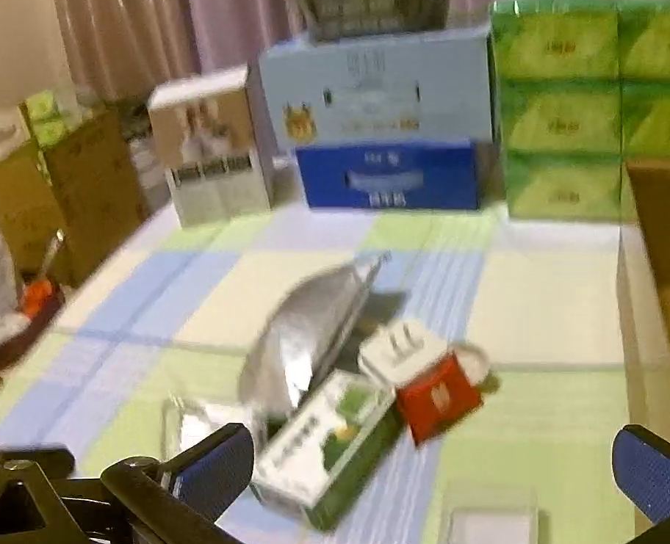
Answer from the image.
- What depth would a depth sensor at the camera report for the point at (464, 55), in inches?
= 21.0
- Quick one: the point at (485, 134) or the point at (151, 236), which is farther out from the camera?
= point at (151, 236)
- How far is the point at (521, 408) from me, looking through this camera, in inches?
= 14.7
